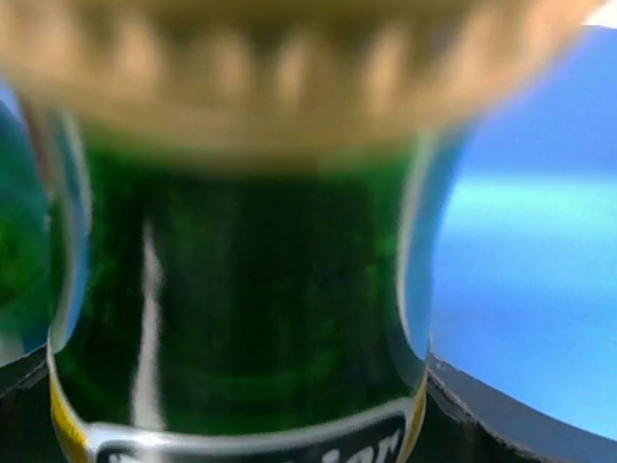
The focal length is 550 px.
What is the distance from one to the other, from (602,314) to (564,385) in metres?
0.034

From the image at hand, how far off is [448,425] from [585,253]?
0.167m

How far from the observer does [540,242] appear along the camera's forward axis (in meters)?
0.226

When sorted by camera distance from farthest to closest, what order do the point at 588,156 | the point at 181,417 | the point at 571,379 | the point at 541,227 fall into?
the point at 588,156
the point at 541,227
the point at 571,379
the point at 181,417

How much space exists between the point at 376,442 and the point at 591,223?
188 millimetres

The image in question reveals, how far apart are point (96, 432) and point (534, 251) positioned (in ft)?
0.626

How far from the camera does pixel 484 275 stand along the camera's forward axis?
21.5cm

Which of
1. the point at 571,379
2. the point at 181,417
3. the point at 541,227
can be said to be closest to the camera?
the point at 181,417

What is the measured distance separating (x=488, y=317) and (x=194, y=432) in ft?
0.524

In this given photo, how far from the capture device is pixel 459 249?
218 millimetres

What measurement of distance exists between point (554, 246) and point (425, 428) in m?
0.153

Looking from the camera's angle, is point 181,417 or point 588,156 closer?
point 181,417

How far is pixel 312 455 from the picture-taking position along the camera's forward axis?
0.074 meters

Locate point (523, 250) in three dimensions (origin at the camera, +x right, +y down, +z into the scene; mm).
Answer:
(85, 8, 223)

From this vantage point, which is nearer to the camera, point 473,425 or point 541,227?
point 473,425

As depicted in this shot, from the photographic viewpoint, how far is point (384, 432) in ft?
0.271

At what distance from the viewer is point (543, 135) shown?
0.825 ft

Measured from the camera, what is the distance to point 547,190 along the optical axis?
238 mm

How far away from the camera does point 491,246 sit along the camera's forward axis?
221 millimetres

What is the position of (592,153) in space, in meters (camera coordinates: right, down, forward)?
(0.124, -0.034, 0.250)

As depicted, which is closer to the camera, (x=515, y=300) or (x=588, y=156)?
(x=515, y=300)

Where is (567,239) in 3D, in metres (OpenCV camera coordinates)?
(0.104, 0.003, 0.228)

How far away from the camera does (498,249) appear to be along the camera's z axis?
221 mm
